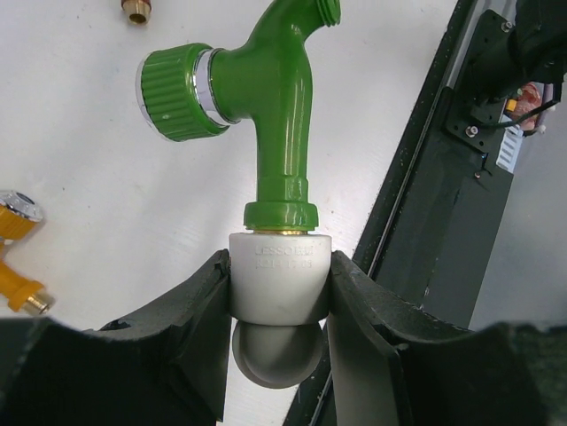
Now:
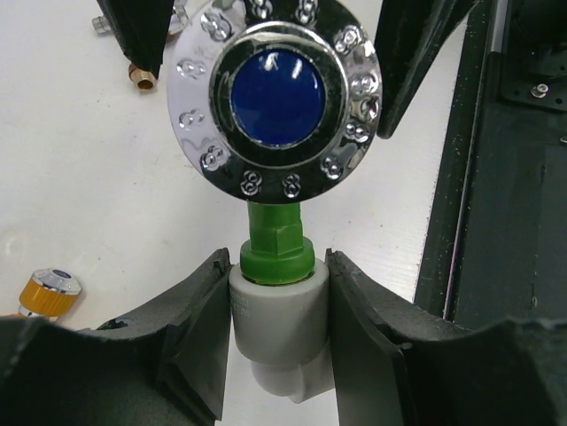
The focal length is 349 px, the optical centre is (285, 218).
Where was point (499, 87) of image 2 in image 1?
[445, 118]
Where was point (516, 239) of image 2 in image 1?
[427, 243]
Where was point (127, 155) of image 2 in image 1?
[105, 88]
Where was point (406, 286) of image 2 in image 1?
hidden
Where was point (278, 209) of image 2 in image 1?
moved
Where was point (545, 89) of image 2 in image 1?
[475, 131]
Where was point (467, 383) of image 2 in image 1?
on the gripper
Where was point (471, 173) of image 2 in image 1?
[408, 184]
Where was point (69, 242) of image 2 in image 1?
[30, 165]
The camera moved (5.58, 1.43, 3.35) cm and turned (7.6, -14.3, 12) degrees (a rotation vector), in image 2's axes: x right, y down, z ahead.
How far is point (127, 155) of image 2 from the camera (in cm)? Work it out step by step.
Match in image 1: (105, 88)
Lens distortion: small
With the camera's turn undone = (105, 88) rotated by (-7.6, 14.3, -12) degrees = (193, 174)
Disparity in x = 193 - 127 = 66 px
Pixels from centre = 193 - 285 = -92 px
Depth = (focal length * move right - pixels from centre * move ahead) / disparity = (349 * 5.58 - (-92) * 3.35) / 66 = (1947.42 - (-308.2)) / 66 = 2255.62 / 66 = 34.2 cm
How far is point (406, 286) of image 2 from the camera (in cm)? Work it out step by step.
Match in image 1: hidden, so can't triangulate
Depth by eye ~ 30.4 cm
